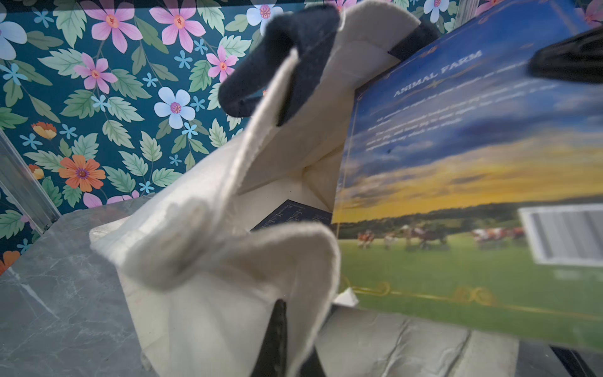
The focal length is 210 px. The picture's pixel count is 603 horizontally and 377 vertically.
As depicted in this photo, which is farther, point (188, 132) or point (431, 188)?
point (188, 132)

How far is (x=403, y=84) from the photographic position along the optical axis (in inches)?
6.01

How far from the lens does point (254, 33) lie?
19.39 inches

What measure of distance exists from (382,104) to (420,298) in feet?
0.419

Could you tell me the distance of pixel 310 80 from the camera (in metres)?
0.082

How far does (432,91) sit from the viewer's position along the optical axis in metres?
0.130

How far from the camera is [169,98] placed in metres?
0.492

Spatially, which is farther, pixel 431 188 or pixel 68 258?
pixel 68 258

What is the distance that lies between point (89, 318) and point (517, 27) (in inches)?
18.73

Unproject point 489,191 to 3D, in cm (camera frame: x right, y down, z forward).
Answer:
(8.0, 0.0, 8.5)

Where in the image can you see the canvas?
(203, 247)

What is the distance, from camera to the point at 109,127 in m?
0.479

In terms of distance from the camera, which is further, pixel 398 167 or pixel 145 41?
pixel 145 41

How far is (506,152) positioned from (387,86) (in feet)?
0.322

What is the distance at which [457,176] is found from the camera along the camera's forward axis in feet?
0.305

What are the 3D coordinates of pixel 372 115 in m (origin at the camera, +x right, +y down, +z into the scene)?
(0.062, -0.053, 0.160)

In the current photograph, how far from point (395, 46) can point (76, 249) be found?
553 millimetres

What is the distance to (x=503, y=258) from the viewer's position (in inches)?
2.75
